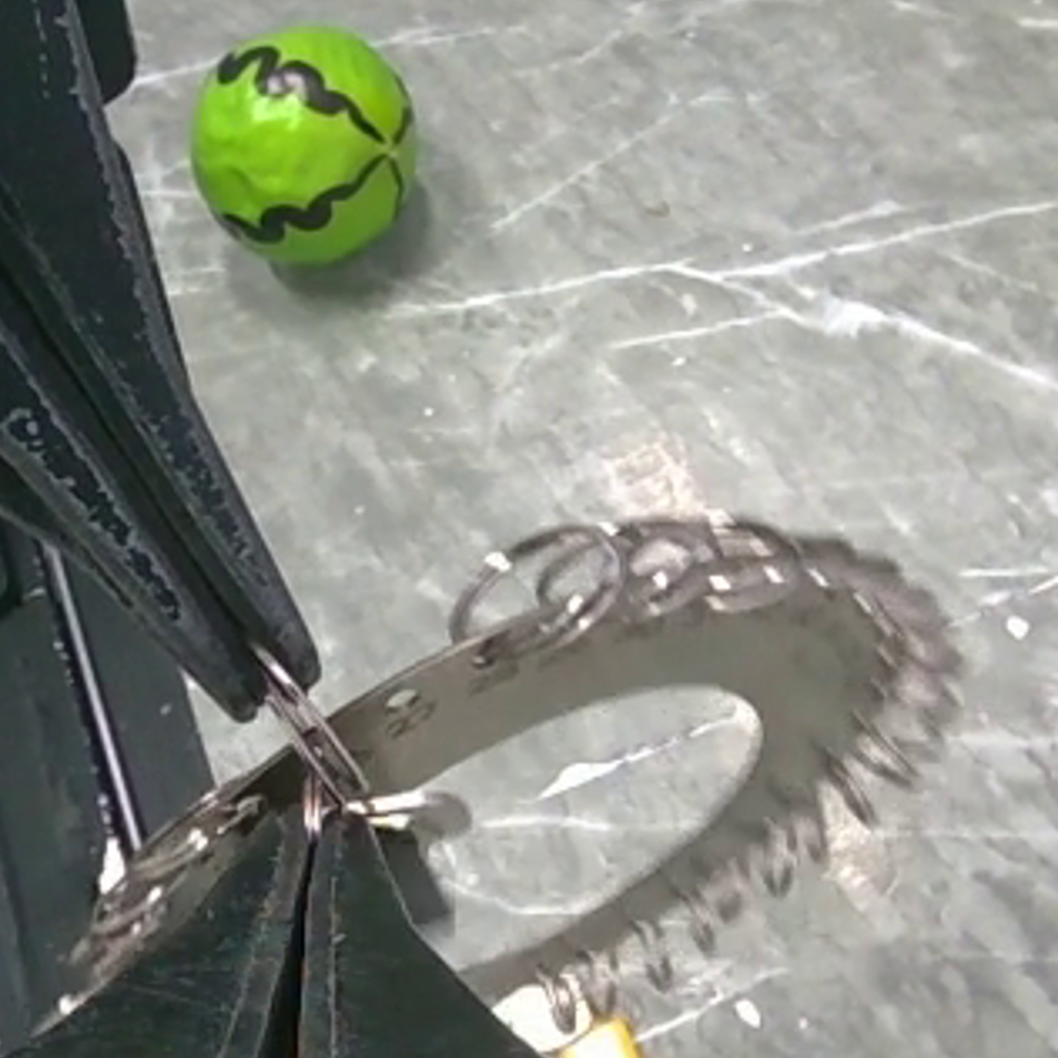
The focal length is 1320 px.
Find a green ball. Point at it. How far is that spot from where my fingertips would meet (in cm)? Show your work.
Where the fingertips would meet: pixel (312, 840), depth ≈ 14.9 cm
Green ball: pixel (309, 115), depth ≈ 44.5 cm
Forward = object depth − fingertip depth = 44.5 − 14.9 = 29.6 cm
Right of the fingertips ≈ -1.2 cm
Down from the fingertips ≈ -20.9 cm
Straight-line distance = √(forward² + right² + down²) = √(29.6² + (-1.2)² + (-20.9)²) = 36.3 cm
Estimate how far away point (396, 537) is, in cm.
46.7
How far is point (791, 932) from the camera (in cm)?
38.7
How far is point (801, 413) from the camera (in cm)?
44.0
